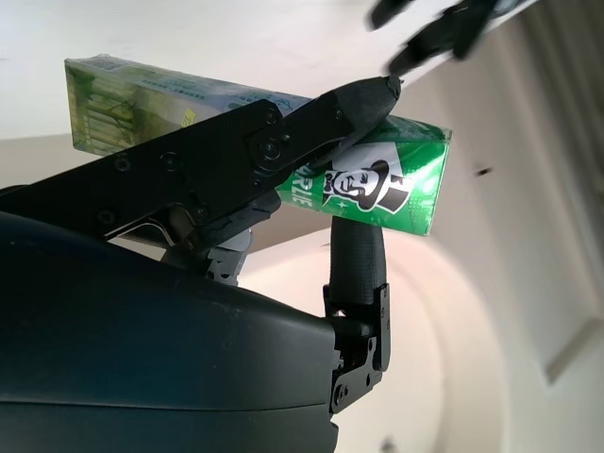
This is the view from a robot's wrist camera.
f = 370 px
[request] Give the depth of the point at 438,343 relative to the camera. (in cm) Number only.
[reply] 112
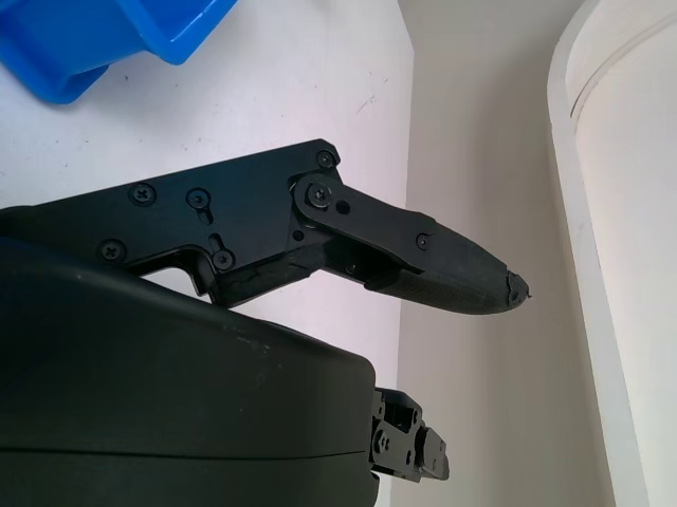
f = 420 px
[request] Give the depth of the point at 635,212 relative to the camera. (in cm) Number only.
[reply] 57
